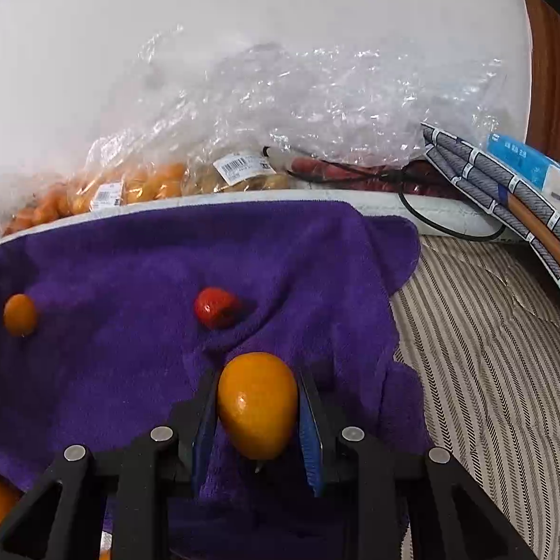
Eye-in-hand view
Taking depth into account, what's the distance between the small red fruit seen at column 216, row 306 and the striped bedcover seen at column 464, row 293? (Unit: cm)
17.4
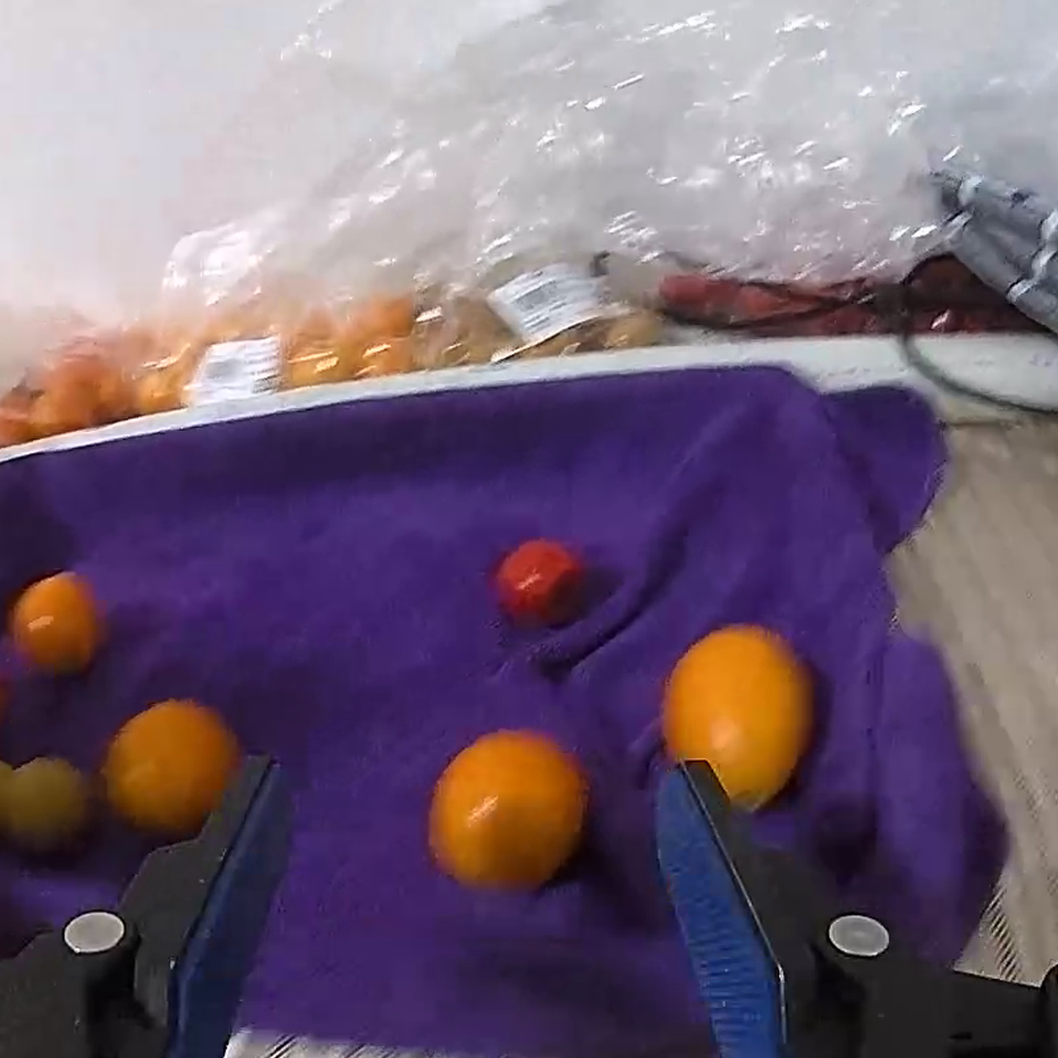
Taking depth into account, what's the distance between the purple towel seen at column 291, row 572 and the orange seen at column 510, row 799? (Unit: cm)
14.5
